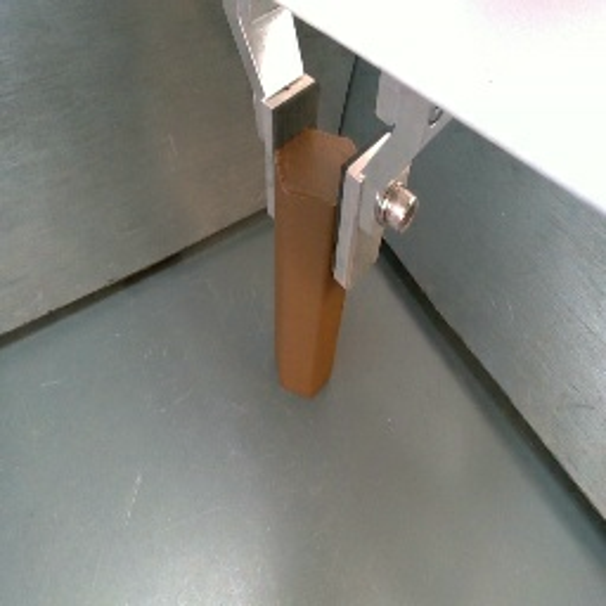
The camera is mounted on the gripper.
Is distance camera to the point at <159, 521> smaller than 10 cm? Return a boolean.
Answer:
false
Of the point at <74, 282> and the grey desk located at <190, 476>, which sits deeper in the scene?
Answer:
point at <74, 282>
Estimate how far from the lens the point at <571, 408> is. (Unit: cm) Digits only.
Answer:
17.6
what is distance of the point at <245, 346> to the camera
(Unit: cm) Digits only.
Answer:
21.1
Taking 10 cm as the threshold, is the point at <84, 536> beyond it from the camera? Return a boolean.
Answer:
true
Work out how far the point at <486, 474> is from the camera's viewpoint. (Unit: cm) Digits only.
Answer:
18.5
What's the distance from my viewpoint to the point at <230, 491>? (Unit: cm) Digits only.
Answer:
17.4
